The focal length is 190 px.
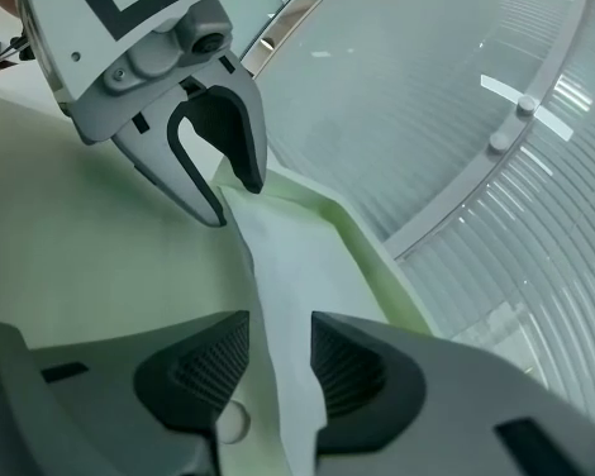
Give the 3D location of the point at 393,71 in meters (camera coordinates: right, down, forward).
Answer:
(0.232, -0.372, 0.325)

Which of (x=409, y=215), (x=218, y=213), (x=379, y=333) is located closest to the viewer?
(x=379, y=333)

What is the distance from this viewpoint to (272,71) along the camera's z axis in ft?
2.077

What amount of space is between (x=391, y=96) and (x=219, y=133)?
39.7 cm

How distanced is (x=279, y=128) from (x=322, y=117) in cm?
16.6

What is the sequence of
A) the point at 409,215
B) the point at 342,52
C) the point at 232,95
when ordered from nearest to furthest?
the point at 232,95
the point at 409,215
the point at 342,52

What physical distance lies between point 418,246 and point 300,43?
2.752 feet

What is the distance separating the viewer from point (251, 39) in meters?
1.048

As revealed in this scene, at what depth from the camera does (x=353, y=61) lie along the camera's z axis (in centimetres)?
39.1

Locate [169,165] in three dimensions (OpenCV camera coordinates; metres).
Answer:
(-0.074, -0.041, 0.091)

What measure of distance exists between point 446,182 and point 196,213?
34.8cm

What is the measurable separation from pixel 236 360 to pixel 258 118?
0.165 meters

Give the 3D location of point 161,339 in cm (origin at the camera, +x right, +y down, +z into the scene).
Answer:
(-5.3, 4.2, 6.2)

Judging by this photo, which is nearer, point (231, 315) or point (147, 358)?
point (147, 358)

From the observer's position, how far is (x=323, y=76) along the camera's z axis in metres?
0.457

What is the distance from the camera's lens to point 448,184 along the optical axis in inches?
10.22

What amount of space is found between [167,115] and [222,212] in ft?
0.251

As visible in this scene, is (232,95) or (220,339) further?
(232,95)

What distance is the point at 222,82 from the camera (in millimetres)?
93

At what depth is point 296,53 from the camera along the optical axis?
0.547 meters

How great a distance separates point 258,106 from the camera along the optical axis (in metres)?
0.124

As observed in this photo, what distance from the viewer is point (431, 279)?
0.260 metres

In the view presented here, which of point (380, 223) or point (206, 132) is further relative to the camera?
point (380, 223)
